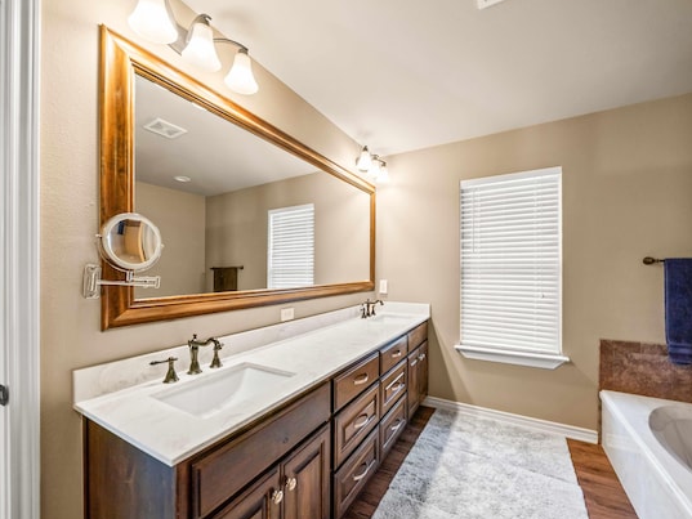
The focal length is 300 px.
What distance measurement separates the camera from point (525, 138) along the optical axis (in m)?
2.53

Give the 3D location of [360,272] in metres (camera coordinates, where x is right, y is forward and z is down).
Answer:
(0.11, 2.85, 0.12)

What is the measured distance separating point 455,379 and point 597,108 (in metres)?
2.36

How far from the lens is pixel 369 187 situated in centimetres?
297

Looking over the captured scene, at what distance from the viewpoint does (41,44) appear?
0.85m

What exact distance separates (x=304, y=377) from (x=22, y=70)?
4.50 feet

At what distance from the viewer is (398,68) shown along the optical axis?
5.85 feet

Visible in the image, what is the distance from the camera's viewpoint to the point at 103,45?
98 cm

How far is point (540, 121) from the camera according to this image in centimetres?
245

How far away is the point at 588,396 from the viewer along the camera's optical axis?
2.36 meters

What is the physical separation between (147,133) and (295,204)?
3.44 ft

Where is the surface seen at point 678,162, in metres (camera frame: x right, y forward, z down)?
(2.16, 2.13, -0.64)

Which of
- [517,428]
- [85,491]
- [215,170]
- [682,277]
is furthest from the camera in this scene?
[517,428]

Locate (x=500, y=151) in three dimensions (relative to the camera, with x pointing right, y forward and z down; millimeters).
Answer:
(1279, 2611, -910)

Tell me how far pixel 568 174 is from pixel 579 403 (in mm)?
1719

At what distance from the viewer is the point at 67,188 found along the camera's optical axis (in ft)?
3.00

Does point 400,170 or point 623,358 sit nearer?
point 623,358

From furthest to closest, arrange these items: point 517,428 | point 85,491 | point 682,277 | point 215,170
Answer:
point 517,428
point 682,277
point 215,170
point 85,491

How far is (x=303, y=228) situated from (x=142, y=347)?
1.29 metres

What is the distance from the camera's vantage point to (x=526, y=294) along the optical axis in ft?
8.38

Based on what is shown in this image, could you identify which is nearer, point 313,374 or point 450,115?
point 313,374

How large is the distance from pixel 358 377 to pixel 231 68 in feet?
5.51

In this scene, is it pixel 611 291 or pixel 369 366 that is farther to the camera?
pixel 611 291
